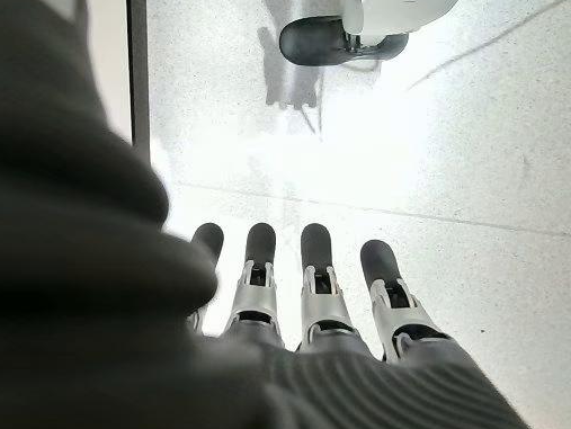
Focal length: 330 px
Question: i need the depth for the spot at x=350, y=151
Round it.
Answer: 59 cm

Question: camera to the spot at x=115, y=66 distance pls
Round it.
Answer: 45 cm

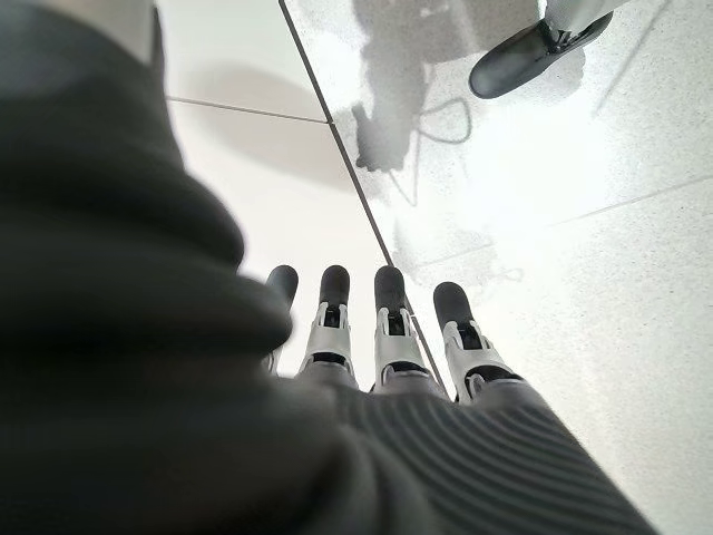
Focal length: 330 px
Question: i need the depth for the spot at x=368, y=109
Round it.
Answer: 59 cm

Question: camera to the spot at x=691, y=89 distance pls
Round it.
Answer: 44 cm

